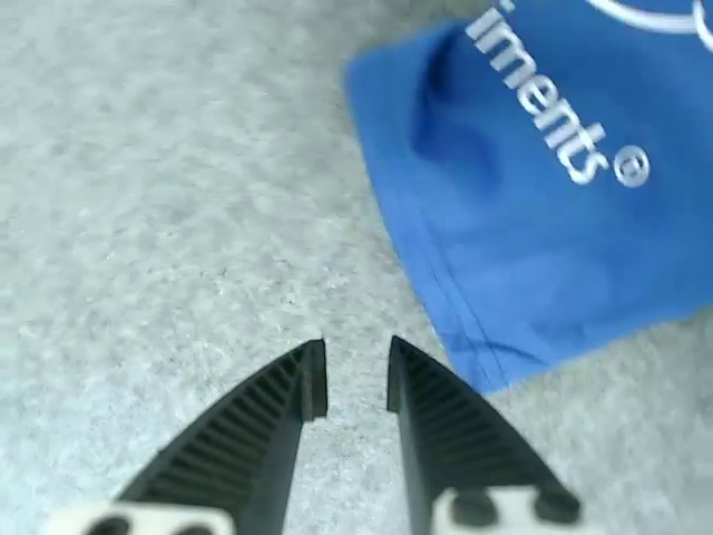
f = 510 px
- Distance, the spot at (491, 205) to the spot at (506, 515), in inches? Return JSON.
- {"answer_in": 5.8}
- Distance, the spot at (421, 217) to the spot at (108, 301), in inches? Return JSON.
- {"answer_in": 5.9}
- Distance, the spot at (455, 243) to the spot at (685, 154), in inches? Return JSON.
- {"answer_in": 3.5}
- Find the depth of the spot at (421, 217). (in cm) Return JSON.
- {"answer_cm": 20.8}
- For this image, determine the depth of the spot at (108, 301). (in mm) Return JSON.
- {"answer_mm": 239}
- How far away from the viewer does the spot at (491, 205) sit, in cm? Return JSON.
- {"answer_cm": 20.2}
